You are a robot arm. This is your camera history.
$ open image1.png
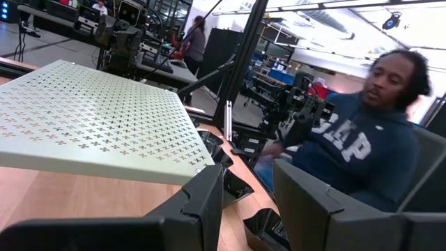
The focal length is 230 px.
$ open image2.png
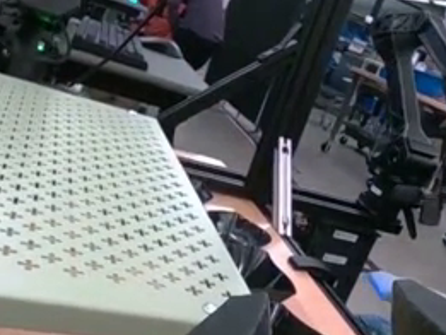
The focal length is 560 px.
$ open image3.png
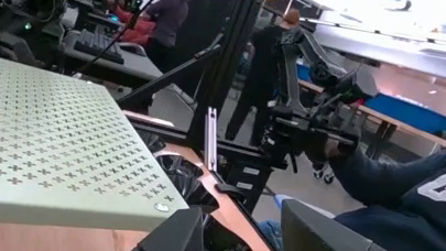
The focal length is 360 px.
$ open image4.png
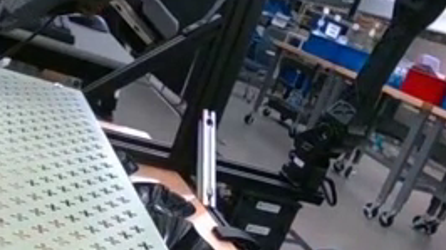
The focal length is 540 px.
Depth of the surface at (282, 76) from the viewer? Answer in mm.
4713
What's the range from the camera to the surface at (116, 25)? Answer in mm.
405
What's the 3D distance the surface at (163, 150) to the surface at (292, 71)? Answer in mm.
3895
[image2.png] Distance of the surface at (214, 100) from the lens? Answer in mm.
800
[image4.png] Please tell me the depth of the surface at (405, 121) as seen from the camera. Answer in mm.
4230
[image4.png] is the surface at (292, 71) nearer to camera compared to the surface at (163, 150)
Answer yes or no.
no
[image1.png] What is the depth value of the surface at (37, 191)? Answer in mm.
298
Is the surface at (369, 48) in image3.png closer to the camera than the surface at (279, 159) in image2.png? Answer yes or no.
no
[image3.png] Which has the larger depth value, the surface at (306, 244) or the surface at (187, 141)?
surface at (187, 141)
